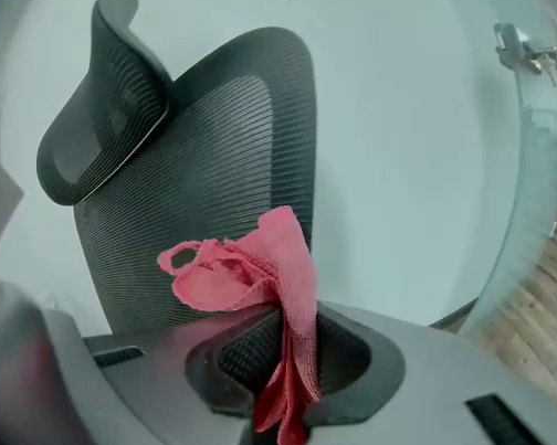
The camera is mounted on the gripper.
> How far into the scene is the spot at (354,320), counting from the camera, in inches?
About 2.6 in
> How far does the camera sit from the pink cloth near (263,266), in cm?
About 10.2 cm
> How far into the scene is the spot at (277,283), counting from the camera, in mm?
About 95 mm
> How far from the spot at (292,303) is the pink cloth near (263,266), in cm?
About 2.8 cm
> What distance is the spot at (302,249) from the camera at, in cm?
About 9.6 cm
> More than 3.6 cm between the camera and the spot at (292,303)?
Yes
